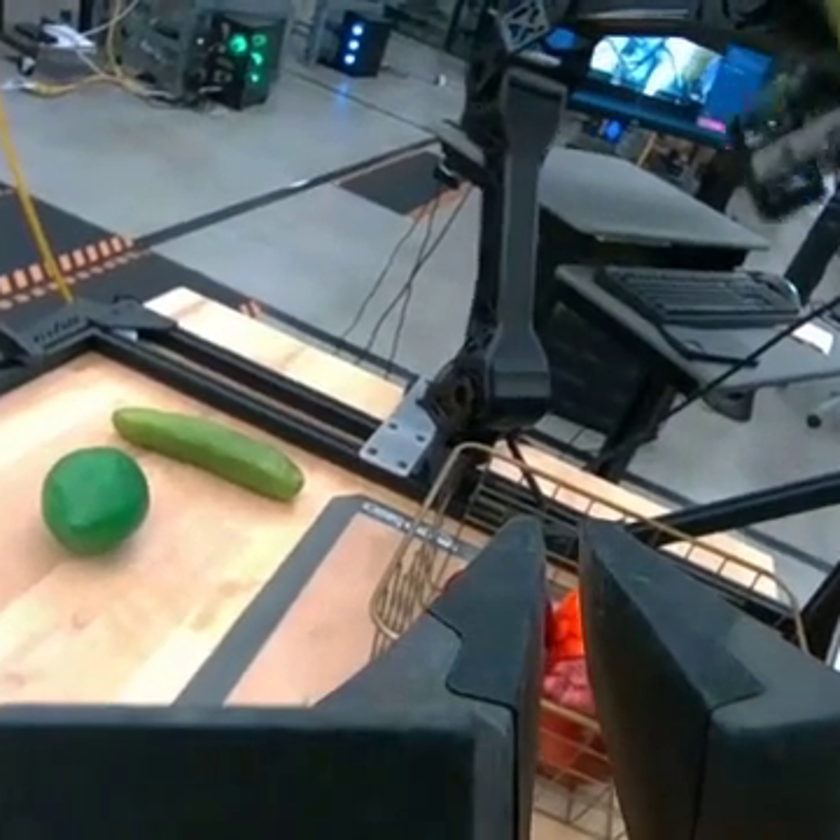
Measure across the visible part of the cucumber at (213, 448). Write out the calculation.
Real span ~ 16.4 cm
Edge pixels: (117, 410), (302, 484)
Apparent span = sqrt((302 - 117)**2 + (484 - 410)**2) = 199 px
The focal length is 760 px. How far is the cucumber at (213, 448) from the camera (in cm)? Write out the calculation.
Distance = focal length * real span / apparent span = 760 * 16.4 / 199 = 62.6 cm
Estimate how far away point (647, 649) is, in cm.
7.3
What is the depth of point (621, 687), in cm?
8.4
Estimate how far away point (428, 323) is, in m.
3.016
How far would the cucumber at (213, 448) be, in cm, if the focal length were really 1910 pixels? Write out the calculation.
Distance = focal length * real span / apparent span = 1910 * 16.4 / 199 = 157.4 cm
